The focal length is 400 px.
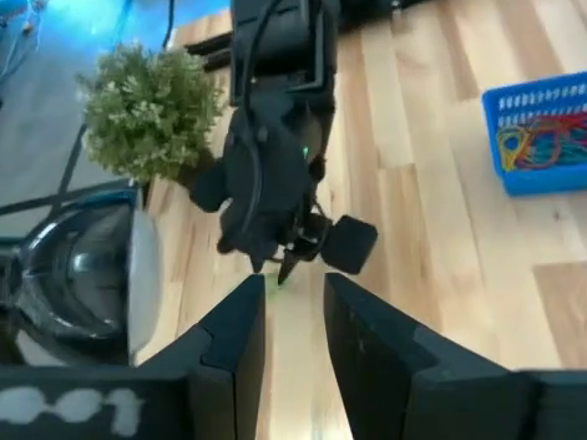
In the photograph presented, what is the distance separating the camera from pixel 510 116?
0.465 m

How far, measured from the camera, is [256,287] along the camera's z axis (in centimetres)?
9.6

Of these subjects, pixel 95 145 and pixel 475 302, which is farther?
pixel 95 145

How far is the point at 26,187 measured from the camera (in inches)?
95.39

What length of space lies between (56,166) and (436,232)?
2590 mm

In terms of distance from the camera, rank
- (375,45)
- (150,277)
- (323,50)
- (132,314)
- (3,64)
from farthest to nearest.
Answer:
(3,64) > (375,45) > (323,50) > (150,277) > (132,314)

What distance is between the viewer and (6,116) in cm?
301.4

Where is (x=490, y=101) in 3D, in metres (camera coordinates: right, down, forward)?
(0.208, -0.126, 0.446)

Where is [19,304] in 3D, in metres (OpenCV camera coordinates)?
(-0.167, 0.052, 0.232)

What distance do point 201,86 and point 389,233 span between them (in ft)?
0.932

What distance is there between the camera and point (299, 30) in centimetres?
29.9

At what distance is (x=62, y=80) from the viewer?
2.977m

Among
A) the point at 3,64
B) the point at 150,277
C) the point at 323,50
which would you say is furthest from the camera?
the point at 3,64

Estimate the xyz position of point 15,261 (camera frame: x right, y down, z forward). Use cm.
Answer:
(-16.8, 2.5, 23.0)

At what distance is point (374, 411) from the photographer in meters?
0.074

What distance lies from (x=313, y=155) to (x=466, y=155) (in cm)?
23.4

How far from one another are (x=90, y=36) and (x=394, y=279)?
143.28 inches

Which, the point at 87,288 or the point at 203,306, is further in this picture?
the point at 203,306

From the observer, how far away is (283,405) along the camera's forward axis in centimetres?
41.0

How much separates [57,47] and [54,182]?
5.561 feet

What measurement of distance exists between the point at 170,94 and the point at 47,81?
130.97 inches

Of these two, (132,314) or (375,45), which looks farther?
(375,45)

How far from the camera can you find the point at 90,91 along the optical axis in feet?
1.477
